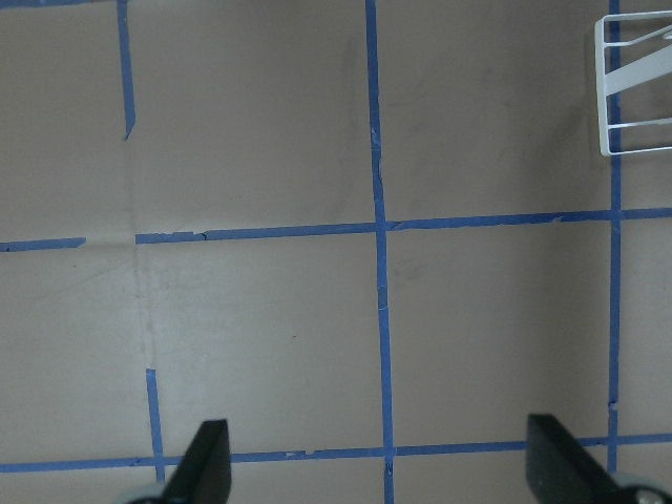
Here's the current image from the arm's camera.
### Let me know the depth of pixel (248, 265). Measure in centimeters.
50.0

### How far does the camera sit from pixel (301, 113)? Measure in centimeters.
48.5

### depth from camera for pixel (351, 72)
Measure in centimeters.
48.1

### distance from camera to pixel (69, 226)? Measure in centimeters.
49.8

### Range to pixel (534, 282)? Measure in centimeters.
49.8

